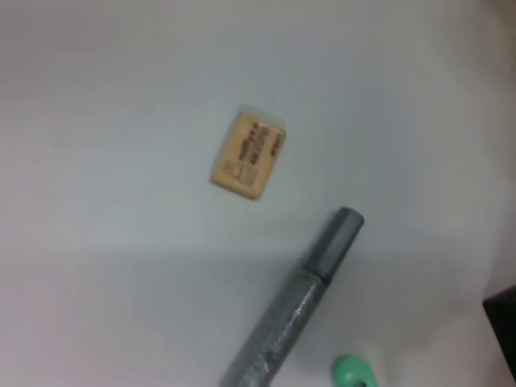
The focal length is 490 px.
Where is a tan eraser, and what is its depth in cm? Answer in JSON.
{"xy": [244, 165], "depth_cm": 20.1}
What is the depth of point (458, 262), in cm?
22.5
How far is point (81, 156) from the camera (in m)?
0.198
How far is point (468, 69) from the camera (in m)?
0.244
